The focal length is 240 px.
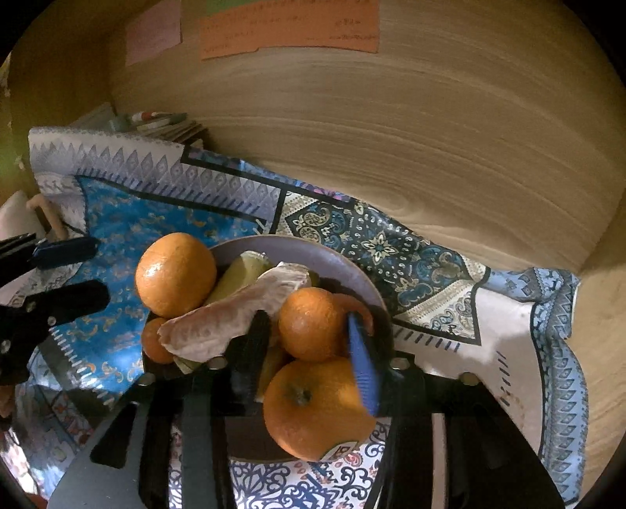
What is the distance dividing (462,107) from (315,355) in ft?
0.723

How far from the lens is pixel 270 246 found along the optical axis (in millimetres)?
232

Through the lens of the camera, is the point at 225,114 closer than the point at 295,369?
No

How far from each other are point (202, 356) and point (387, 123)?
0.233 metres

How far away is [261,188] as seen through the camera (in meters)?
0.257

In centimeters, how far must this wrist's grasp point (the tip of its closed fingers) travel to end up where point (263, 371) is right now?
4.0

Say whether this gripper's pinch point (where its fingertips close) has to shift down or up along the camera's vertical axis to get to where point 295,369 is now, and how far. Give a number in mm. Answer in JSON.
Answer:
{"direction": "down", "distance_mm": 20}

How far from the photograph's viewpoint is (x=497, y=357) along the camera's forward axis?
6.33 inches

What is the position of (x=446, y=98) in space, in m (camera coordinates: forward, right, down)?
(0.145, 0.119, -0.136)

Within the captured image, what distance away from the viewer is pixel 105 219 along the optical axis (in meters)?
0.237

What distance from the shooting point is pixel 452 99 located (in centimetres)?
14.3

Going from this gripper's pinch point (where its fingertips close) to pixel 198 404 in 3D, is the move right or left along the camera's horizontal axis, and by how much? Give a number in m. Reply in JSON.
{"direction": "left", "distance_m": 0.033}

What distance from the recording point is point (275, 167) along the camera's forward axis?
0.879 ft

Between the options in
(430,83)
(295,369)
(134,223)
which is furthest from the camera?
(134,223)

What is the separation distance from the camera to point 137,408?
0.050m

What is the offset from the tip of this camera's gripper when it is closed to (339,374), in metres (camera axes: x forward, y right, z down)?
(-0.023, 0.015, 0.019)

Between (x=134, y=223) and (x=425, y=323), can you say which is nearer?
(x=425, y=323)

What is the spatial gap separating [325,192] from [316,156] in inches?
1.62

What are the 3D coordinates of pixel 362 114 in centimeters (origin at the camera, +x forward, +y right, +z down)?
(19.0, 5.2, -13.4)

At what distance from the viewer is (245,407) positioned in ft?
0.217

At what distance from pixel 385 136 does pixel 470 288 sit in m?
0.183

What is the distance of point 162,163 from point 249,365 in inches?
8.94

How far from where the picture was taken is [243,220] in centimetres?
27.0

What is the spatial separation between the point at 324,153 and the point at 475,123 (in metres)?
0.156

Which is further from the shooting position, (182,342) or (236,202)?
(236,202)

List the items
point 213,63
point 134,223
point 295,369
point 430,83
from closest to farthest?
point 295,369 → point 430,83 → point 213,63 → point 134,223

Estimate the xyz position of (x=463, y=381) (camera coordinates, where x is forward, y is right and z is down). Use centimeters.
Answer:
(6.0, 5.2, 4.1)
